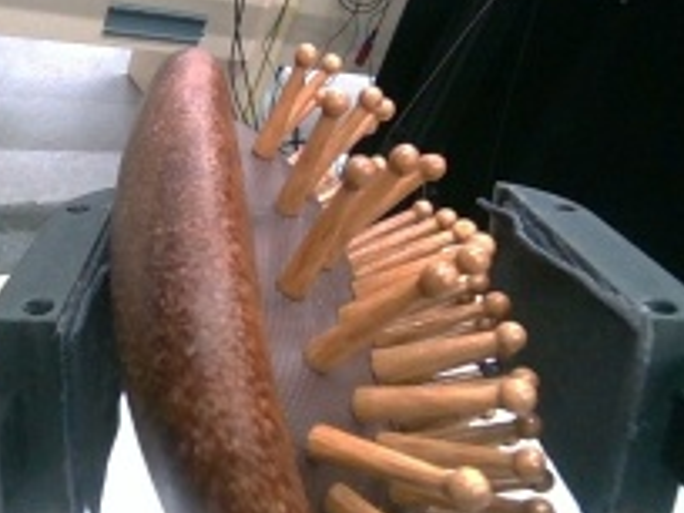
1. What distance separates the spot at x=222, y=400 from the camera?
6.4 centimetres
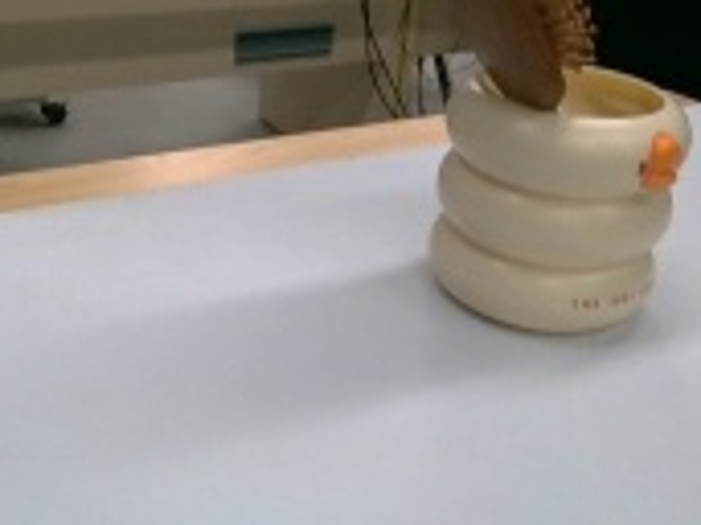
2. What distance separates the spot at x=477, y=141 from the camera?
37.7 centimetres
